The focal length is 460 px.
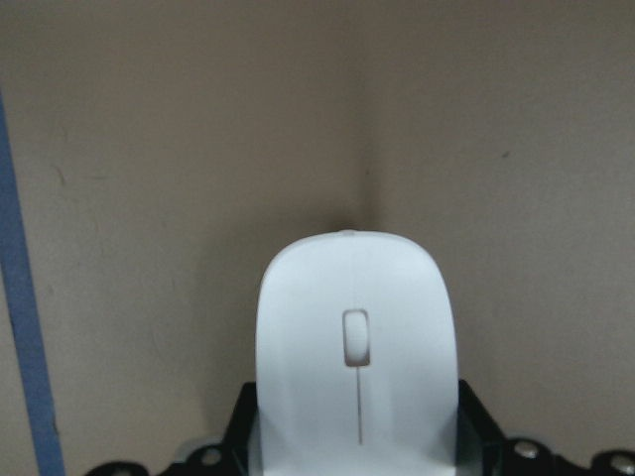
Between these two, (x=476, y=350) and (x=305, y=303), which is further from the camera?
(x=476, y=350)

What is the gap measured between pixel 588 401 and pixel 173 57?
0.191 metres

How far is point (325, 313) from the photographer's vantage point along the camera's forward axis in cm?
13.4

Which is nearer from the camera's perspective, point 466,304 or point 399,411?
point 399,411

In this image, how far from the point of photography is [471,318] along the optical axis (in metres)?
0.164

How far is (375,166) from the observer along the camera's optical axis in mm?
152

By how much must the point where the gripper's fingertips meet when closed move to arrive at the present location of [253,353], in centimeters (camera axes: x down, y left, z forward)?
(-1.7, 3.6, 0.6)

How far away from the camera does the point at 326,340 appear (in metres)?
0.135

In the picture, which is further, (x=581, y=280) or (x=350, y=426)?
(x=581, y=280)

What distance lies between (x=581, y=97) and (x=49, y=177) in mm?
177

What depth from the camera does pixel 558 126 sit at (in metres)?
0.151

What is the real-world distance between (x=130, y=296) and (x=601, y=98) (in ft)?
0.563

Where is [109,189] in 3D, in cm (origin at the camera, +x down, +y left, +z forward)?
(-1.5, 7.1, 15.2)

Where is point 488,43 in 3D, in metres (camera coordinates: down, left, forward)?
(-0.061, -0.052, 0.145)

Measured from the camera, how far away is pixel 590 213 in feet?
0.514

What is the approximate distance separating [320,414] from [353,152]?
0.082 m

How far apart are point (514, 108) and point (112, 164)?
0.435 ft

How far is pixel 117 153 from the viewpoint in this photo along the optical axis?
15.0 centimetres

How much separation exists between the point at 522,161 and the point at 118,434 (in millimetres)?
175

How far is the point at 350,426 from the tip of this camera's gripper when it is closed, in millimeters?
24

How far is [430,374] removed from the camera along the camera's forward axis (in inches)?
5.38

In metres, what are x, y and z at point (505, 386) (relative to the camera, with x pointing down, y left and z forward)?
(0.056, -0.067, 0.169)

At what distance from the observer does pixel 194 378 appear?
167mm

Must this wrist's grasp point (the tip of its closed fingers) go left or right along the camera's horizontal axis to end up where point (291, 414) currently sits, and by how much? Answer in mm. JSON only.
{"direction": "left", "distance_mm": 20}
